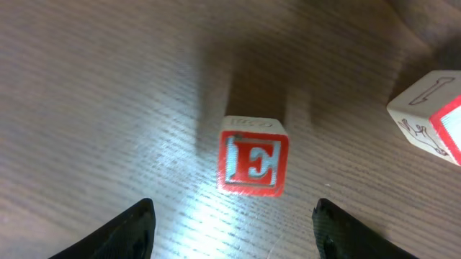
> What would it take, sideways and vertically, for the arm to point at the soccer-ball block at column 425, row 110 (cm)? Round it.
8 cm to the right and 4 cm up
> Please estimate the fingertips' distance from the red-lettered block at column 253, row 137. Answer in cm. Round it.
3 cm
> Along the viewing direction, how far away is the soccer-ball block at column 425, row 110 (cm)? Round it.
10 cm
